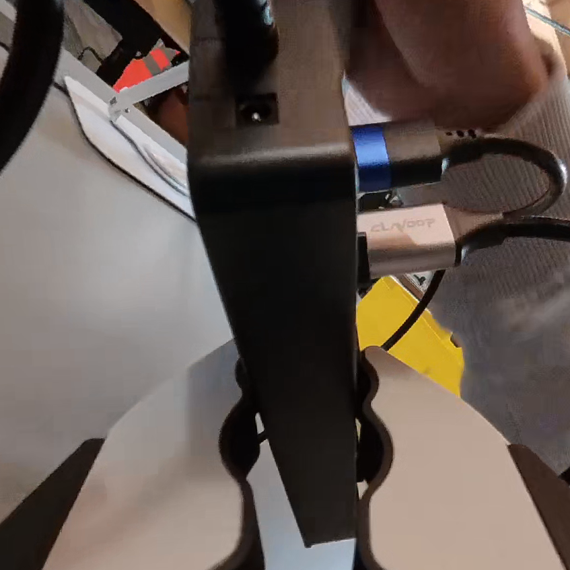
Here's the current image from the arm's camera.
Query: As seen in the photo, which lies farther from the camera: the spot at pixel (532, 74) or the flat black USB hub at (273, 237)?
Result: The spot at pixel (532, 74).
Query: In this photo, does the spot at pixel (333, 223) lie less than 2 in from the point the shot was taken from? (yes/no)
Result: No.
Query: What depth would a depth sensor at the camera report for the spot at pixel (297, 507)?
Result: Around 5.3 in.
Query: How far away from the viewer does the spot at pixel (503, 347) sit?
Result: Around 9.1 in.
